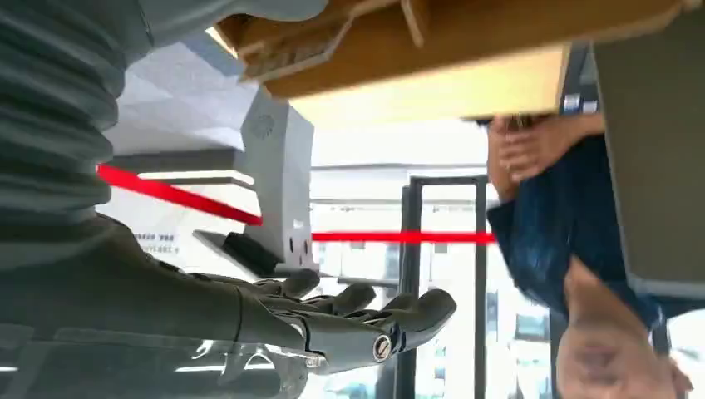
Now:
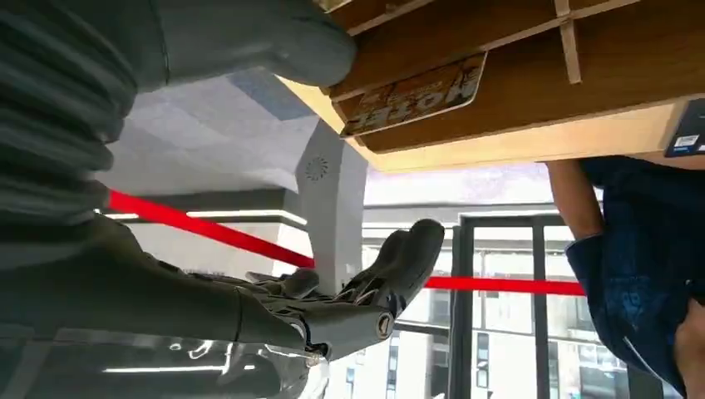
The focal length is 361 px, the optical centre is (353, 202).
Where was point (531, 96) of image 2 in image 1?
[392, 53]
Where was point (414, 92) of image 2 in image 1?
[295, 47]
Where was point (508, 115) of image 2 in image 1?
[375, 69]
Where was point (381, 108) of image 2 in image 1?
[270, 60]
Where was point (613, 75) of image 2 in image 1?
[447, 38]
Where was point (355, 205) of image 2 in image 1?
[302, 166]
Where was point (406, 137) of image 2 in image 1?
[301, 87]
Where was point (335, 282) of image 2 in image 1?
[282, 239]
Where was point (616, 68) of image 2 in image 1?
[450, 32]
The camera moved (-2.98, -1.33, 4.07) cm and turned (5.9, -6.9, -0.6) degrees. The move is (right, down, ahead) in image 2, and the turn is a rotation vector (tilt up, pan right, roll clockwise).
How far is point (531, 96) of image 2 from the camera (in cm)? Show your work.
Same point in image 1: (392, 53)
Lens distortion: small
Without the rotation = (392, 53) rotated by (-5.9, 6.9, 0.6) degrees = (436, 93)
Disparity in x = 436 − 531 = -95 px
Pixels from centre = 436 − 353 = 83 px
Depth = (focal length × move right − pixels from centre × move ahead) / disparity = (361 × (-2.98) − 83 × 4.07) / (-95) = (-1075.78 − 337.81) / (-95) = -1413.59 / (-95) = 14.9 cm
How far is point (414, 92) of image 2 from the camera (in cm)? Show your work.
Same point in image 1: (295, 47)
Lens distortion: small
Without the rotation = (295, 47) rotated by (-5.9, 6.9, 0.6) degrees = (342, 90)
Disparity in x = 342 − 414 = -72 px
Pixels from centre = 342 − 353 = -11 px
Depth = (focal length × move right − pixels from centre × move ahead) / disparity = (361 × (-2.98) − (-11) × 4.07) / (-72) = (-1075.78 − (-44.77)) / (-72) = -1031.01 / (-72) = 14.3 cm
